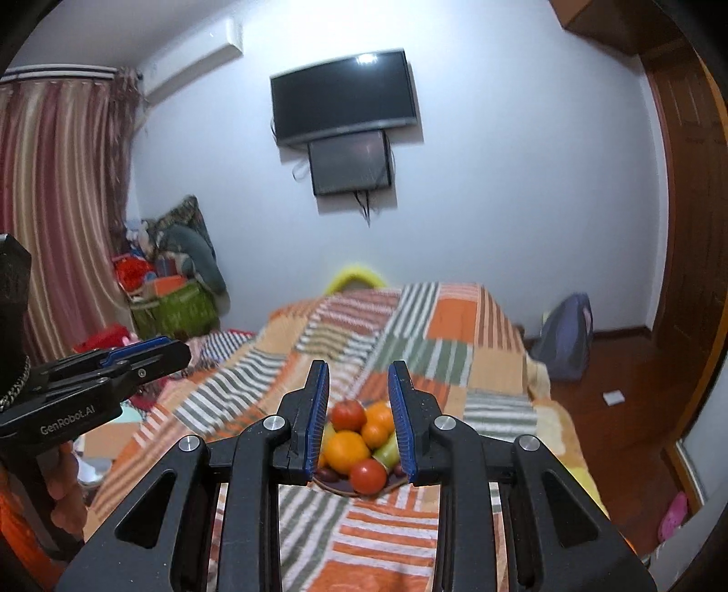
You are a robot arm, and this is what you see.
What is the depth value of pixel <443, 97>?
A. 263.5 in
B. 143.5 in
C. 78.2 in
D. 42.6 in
D
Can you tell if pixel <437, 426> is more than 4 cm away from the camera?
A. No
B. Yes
B
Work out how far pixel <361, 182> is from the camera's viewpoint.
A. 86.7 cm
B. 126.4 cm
B
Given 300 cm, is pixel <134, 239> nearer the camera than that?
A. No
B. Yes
B
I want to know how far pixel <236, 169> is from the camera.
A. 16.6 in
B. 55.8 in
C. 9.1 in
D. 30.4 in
B
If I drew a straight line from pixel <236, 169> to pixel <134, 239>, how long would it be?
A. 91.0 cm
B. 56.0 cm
A
